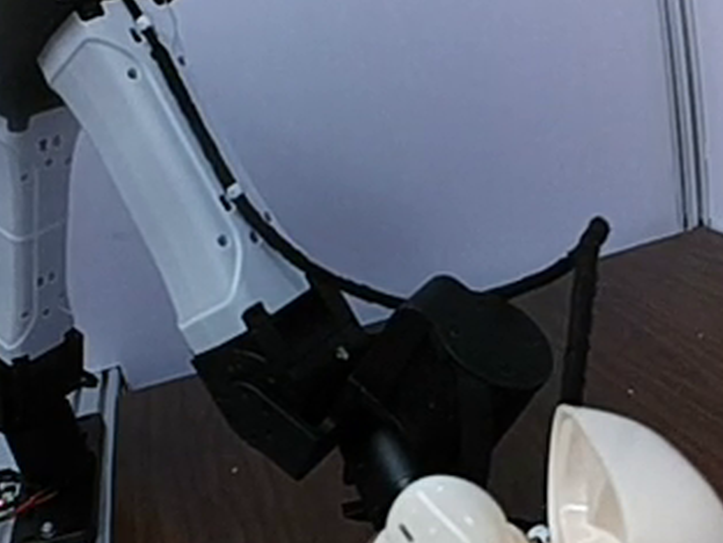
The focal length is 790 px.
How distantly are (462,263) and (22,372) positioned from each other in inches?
20.35

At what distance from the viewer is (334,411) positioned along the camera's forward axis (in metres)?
0.37

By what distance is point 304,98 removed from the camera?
2.602 ft

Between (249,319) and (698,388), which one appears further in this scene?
(698,388)

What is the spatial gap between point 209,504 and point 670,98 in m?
0.72

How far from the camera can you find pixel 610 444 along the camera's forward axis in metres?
0.08

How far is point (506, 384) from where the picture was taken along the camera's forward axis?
314 millimetres

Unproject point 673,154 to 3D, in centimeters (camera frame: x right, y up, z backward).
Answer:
(39.2, 14.8, -93.2)

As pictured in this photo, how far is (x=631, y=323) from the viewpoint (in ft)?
2.29

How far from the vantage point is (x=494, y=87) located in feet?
2.77

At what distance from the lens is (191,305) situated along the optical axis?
0.38 m

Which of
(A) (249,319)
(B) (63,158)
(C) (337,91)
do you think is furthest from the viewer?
(C) (337,91)

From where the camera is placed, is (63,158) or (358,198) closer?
(63,158)

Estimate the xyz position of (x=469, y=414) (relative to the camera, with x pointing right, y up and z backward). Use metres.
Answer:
(0.045, -0.060, -0.323)

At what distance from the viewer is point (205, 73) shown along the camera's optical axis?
0.76 m

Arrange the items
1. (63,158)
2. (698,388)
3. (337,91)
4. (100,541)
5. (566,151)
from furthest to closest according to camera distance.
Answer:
(566,151) → (337,91) → (698,388) → (100,541) → (63,158)

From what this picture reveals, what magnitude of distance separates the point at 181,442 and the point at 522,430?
0.940ft

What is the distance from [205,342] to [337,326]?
0.07 m

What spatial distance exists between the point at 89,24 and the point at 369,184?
19.58 inches

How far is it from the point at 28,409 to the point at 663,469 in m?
0.57

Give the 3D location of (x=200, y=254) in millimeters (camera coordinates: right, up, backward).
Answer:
(-77, 8, -371)

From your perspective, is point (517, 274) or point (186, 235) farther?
point (517, 274)

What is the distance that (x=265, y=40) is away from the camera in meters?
0.77
